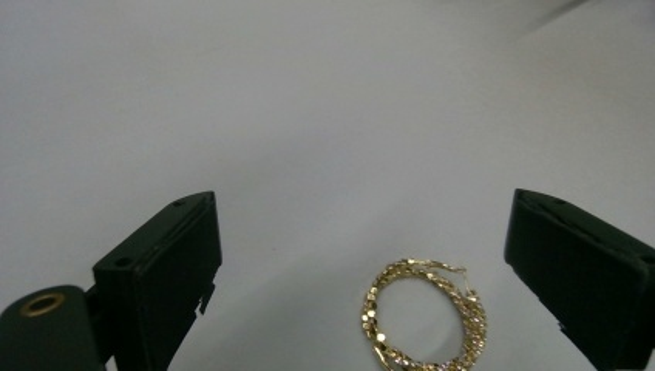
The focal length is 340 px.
(1) Estimate the camera's range to the point at column 118, row 320. (in cm) No need to be exact. Spell it out.
Solution: six centimetres
(2) farther from camera: the point at column 189, row 163 or the point at column 274, row 322?
Solution: the point at column 189, row 163
(3) The point at column 118, row 320 to the point at column 441, row 65, how far, in cm? No need to be exact. Spell it out.
Solution: twenty-four centimetres
(4) What is the Euclidean distance between the point at column 125, row 71 and the point at column 499, row 155, in cm? No need to be exact. Spell it out.
Solution: twenty-three centimetres
(5) When you look at this photo, can you tell me which of the two, the point at column 499, row 155 or the point at column 441, row 65, is positioned farther away from the camera that took it?
Solution: the point at column 441, row 65
(6) Estimate the distance from the camera to the point at column 125, row 71. (in cm) No need to be exact. Spell it out.
Solution: twenty-one centimetres
(7) Report the depth value at the point at column 478, row 142. (in cm) No need to be exact. Spell it out.
Solution: nineteen centimetres
(8) Checking: how far is the point at column 189, row 163 from the point at column 274, row 322, in cm? No need to be exact. Spell it out.
Solution: nine centimetres
